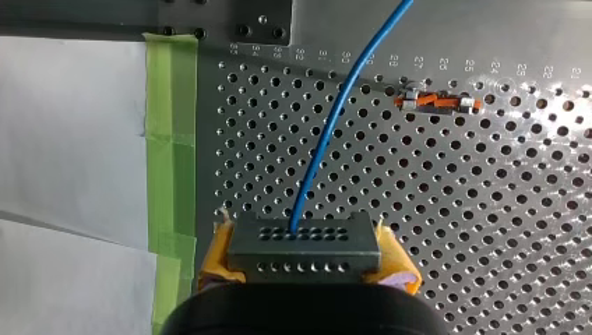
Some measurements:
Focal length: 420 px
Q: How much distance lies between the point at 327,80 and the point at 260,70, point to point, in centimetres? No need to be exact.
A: About 6 centimetres apart.
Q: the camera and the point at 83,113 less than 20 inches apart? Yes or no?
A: yes
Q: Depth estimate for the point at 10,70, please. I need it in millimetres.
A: About 424 millimetres from the camera.
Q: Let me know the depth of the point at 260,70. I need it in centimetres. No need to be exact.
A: Maybe 37 centimetres.
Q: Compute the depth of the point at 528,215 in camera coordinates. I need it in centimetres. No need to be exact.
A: 36 centimetres.
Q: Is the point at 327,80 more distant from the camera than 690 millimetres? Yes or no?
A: no
